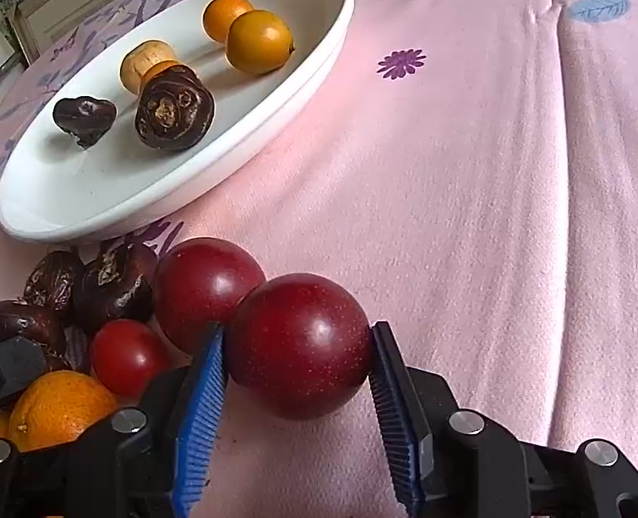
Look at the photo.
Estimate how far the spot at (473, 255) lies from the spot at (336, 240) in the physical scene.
Best guess: 5.1cm.

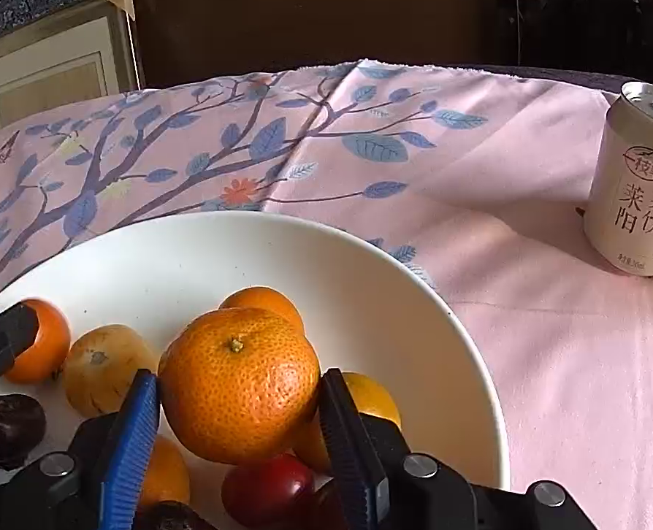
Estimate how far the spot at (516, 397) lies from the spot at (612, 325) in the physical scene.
Best guess: 7.0cm.

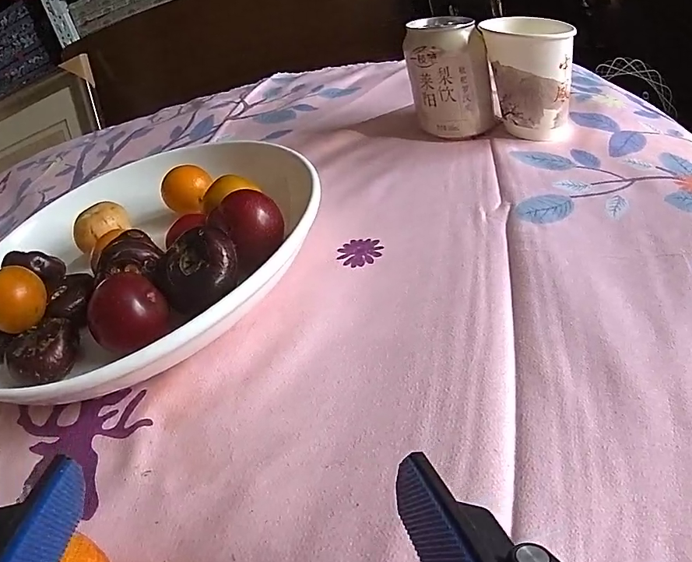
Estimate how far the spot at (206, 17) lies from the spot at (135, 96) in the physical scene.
Best guess: 28.3cm.

